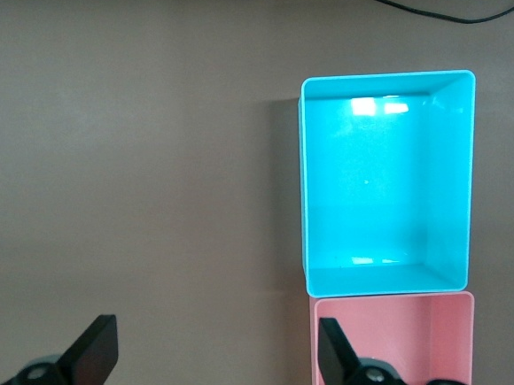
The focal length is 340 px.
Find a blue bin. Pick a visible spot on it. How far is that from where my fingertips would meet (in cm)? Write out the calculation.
Where the fingertips would meet: pixel (220, 325), depth ≈ 16.4 cm
Blue bin: pixel (387, 137), depth ≈ 57.8 cm
Ahead = object depth - fingertip depth = 57.8 - 16.4 = 41.4 cm
Right of the fingertips ≈ 25.5 cm
Down from the fingertips ≈ -16.6 cm
Distance = √(ahead² + right² + down²) = √(41.4² + 25.5² + (-16.6)²) = 51.4 cm
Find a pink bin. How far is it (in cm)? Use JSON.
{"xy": [419, 332], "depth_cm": 60.9}
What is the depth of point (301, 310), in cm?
61.5
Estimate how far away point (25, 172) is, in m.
0.597
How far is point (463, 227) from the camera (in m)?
0.506
